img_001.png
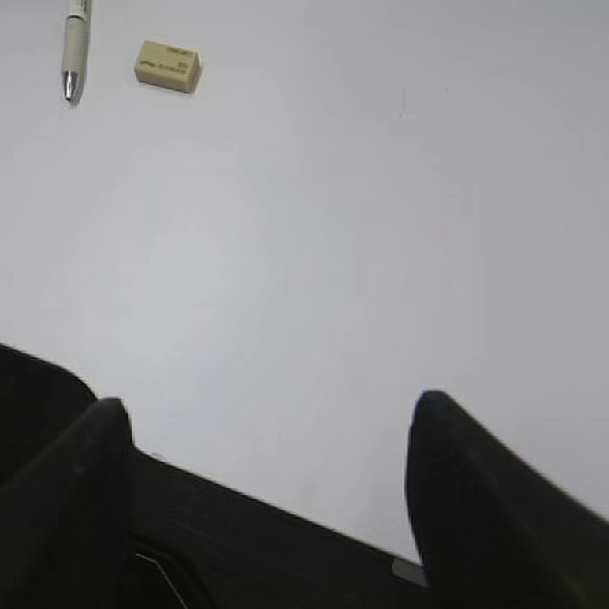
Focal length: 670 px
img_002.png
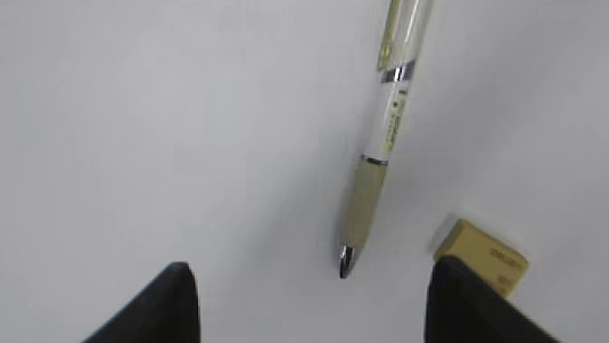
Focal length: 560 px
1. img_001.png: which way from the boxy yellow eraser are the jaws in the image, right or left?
Right.
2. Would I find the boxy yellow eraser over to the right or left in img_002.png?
Right.
